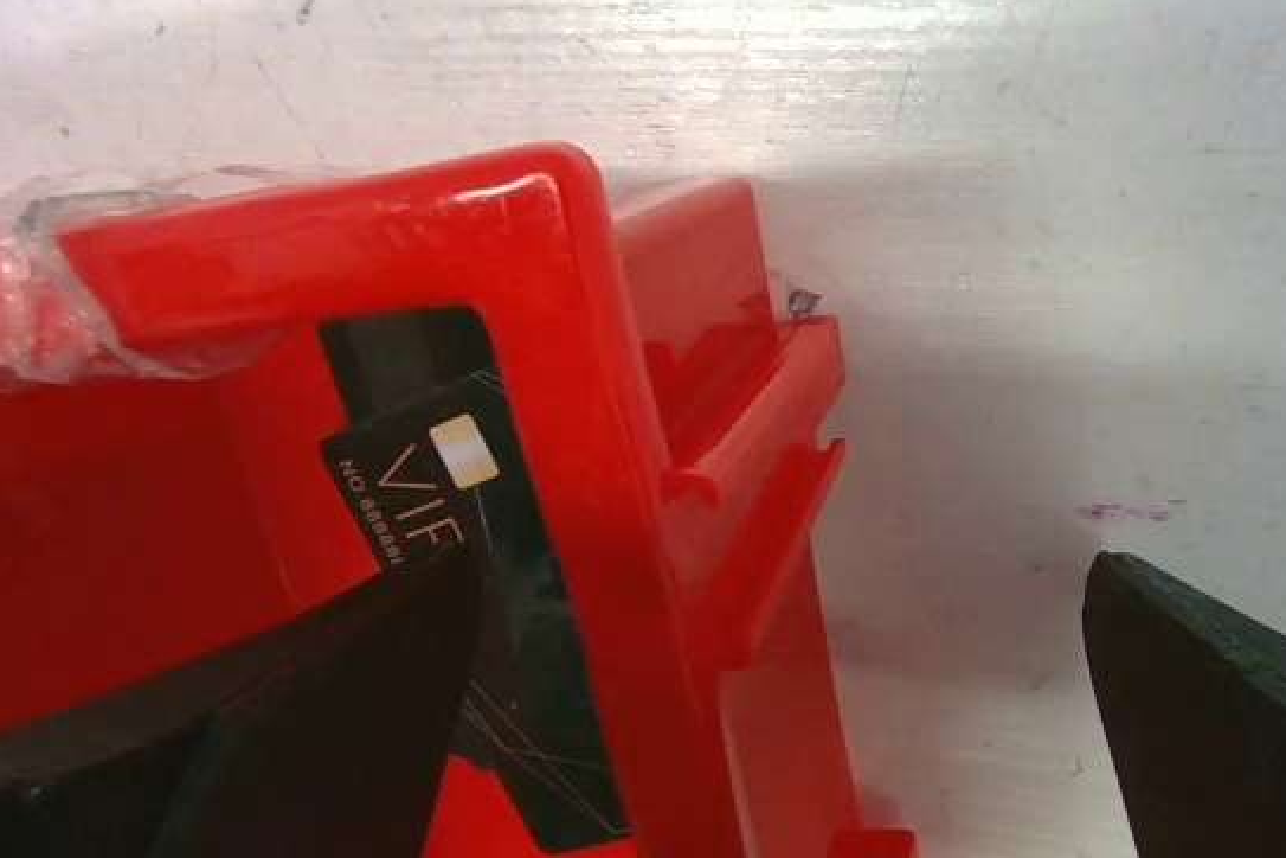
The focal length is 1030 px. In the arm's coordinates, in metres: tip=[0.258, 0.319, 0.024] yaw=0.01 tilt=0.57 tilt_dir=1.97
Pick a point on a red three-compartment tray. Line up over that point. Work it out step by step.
Red three-compartment tray: pixel (65, 532)
Where the gripper would land: (800, 528)
Gap right in the picture ≈ -0.105 m
Gap up in the picture ≈ 0.003 m
Picture right, in the arm's axes = (cos(yaw), sin(yaw)) = (cos(0.01), sin(0.01)) = (1.000, 0.010)
Picture up, in the arm's axes = (-sin(yaw), cos(yaw)) = (-0.010, 1.000)
Move = gap right * picture right + gap up * picture up = -0.105 * (1.000, 0.010) + 0.003 * (-0.010, 1.000) = (-0.105, 0.002) m
New position = tip + move = (0.258, 0.319) + (-0.105, 0.002) = (0.153, 0.321) m
Length of the move = sqrt((-0.105)^2 + 0.002^2) = 0.105 m
Lined up to begin with (within 0.02 m)? 0.105 >= 0.02, so no
